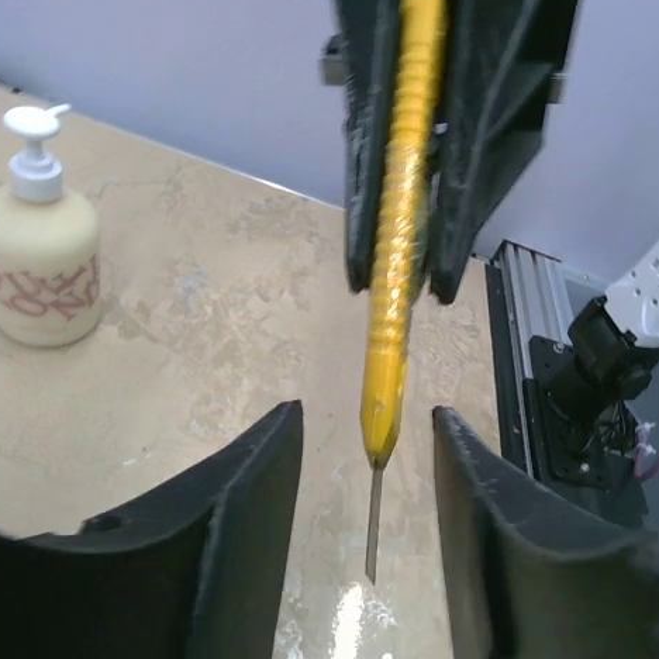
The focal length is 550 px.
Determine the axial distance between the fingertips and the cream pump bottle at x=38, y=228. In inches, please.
8.7 inches or so.
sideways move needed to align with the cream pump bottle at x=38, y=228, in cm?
Estimate: 23.7 centimeters to the left.
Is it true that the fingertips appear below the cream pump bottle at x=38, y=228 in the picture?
Yes.
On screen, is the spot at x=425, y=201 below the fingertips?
No.
